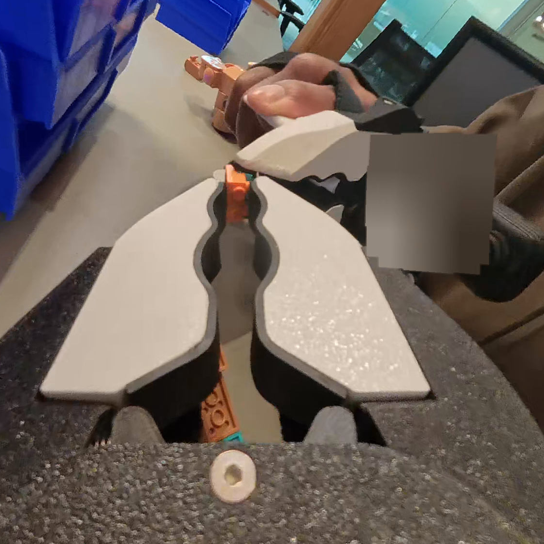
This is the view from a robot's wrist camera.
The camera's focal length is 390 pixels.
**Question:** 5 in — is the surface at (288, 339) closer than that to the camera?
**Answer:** Yes.

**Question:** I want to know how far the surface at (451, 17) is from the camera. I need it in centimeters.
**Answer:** Depth: 314.4 cm.

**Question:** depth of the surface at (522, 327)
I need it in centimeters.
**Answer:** Estimated at 28.6 cm.

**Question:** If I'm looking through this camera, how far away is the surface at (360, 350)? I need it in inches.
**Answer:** Estimated at 3.0 in.

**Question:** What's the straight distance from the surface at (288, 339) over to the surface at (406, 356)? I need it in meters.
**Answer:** 0.021 m or so.

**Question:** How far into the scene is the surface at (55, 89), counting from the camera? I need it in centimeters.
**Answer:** The surface at (55, 89) sits about 11.3 cm away.

